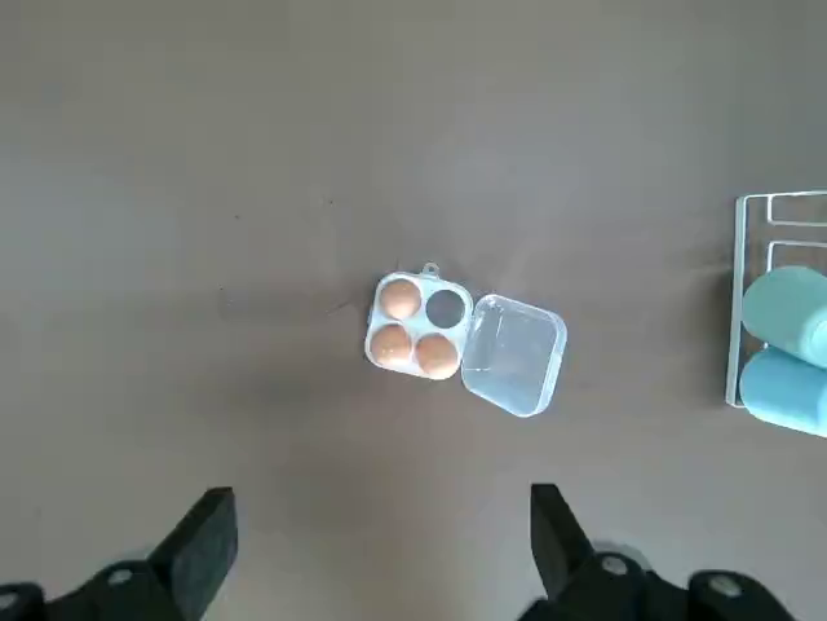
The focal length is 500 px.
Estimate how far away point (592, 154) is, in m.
0.52
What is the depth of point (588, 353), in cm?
55.1
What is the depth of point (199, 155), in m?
0.53
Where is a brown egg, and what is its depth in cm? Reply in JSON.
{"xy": [437, 356], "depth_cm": 49.1}
